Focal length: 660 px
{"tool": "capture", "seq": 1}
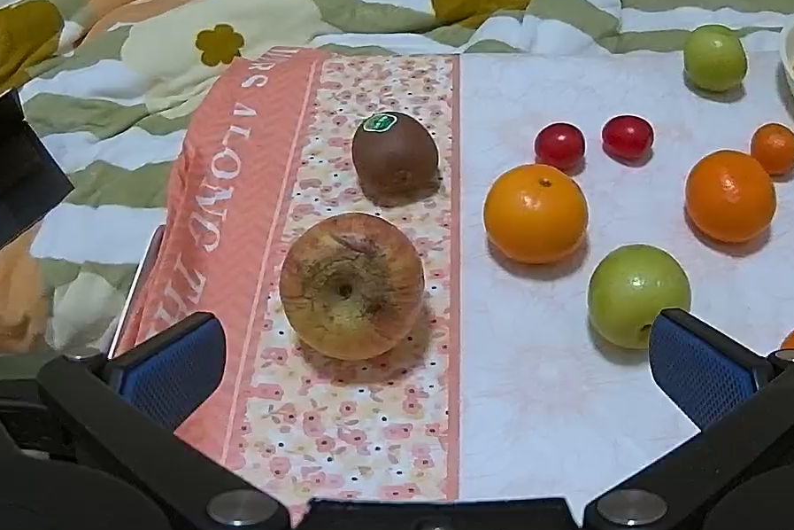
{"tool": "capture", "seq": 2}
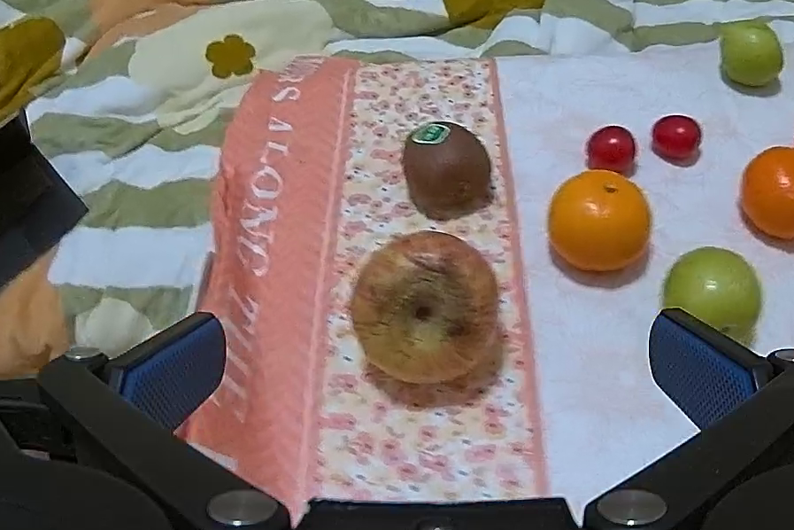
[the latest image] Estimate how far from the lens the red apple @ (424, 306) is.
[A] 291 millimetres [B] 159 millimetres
A
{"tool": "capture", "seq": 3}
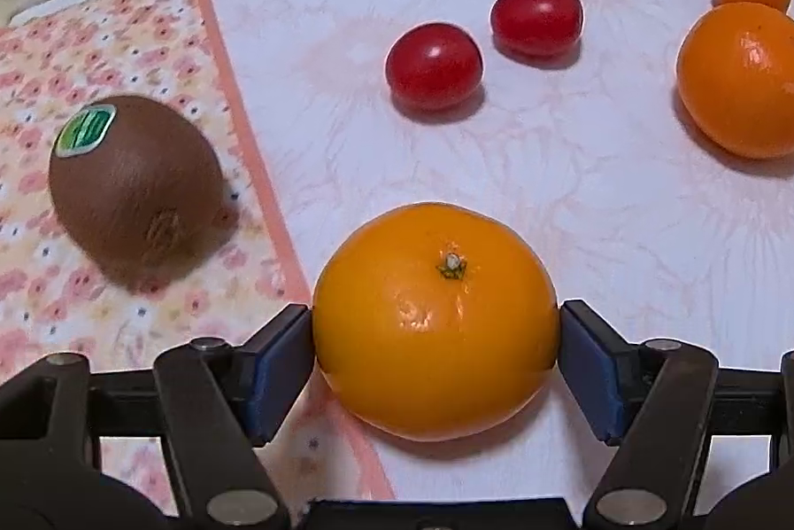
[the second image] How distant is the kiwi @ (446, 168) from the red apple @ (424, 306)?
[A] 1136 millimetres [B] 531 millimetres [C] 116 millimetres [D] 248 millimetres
C
